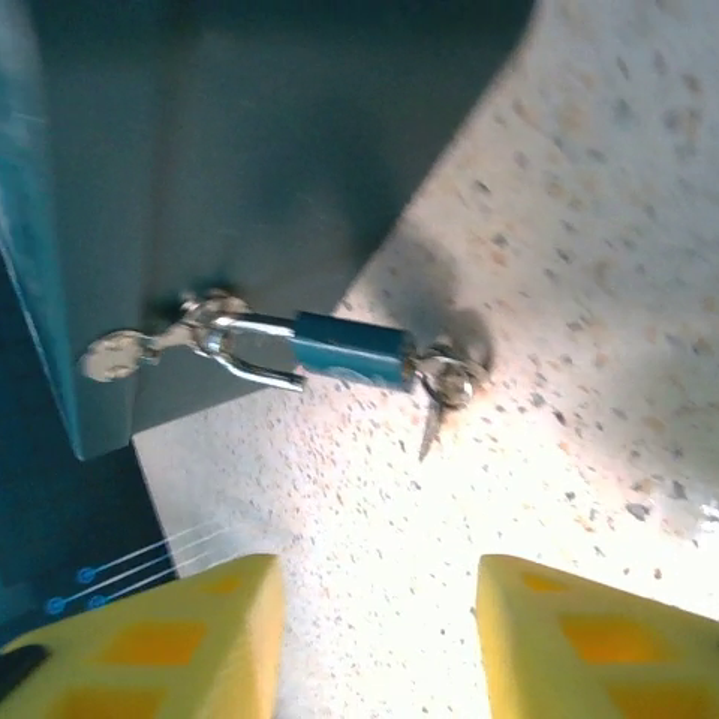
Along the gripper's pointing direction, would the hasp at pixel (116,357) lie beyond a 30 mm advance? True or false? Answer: true
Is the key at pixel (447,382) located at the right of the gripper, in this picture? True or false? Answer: true
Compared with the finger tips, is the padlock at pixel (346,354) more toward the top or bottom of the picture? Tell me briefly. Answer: The padlock at pixel (346,354) is nearer the top of the picture than the finger tips.
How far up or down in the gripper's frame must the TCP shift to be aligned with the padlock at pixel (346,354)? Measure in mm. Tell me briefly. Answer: Go 21 mm up.
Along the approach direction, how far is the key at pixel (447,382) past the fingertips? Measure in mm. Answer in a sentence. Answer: The approach-axis offset between the TCP and the key at pixel (447,382) is 46 mm.
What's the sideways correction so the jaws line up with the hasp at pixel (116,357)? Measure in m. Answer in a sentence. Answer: The arm's lateral step to align the jaws with the hasp at pixel (116,357) is 0.055 m to the left.
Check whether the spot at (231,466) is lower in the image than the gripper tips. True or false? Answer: False.
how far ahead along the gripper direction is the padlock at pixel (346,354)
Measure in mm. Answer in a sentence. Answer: In the pointing direction, the distance still to close between the jaws and the padlock at pixel (346,354) is 41 mm.
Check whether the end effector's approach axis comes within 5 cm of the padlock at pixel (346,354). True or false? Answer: true
